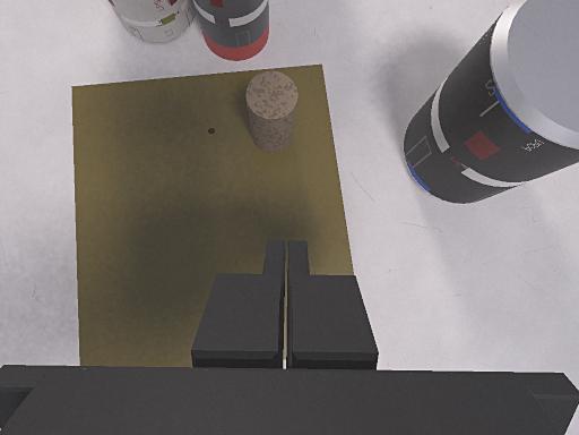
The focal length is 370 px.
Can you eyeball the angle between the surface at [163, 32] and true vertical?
0°.
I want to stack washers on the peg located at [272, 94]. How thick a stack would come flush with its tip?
4.8 centimetres.
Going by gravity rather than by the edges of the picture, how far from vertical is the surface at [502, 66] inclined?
45°.
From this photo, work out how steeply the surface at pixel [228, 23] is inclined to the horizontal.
90°.
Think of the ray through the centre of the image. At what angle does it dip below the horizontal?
80°.
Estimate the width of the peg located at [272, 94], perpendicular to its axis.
2.5 centimetres.
